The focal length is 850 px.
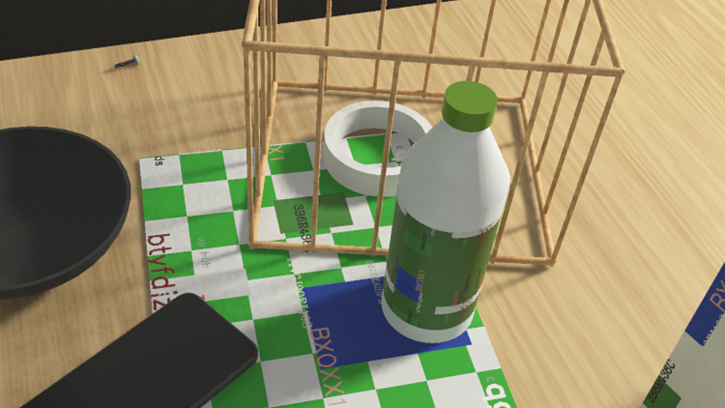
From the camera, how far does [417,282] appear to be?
54.7cm

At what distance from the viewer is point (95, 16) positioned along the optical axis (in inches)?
35.05

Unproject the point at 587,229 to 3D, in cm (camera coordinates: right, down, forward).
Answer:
(18.0, 2.1, 67.9)

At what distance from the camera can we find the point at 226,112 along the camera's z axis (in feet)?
2.45

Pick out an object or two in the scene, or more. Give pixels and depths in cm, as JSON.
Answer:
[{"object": "bottle", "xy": [446, 218], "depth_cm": 50.0}, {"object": "phone", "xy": [135, 384], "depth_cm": 53.9}, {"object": "bowl", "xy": [28, 210], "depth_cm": 64.4}]

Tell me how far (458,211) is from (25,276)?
0.31 metres

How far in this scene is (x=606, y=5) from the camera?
91.9 centimetres

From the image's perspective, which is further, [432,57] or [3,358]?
[3,358]

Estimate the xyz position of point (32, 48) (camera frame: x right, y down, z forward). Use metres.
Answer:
(-0.344, -0.161, 0.892)

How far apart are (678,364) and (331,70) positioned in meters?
0.43

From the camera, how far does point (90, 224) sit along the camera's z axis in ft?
2.08

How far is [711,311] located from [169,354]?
33.2 cm

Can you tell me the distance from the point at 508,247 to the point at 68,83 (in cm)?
41.1

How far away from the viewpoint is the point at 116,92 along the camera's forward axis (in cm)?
75.4

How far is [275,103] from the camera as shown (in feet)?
2.49

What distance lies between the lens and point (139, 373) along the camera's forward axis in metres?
0.55
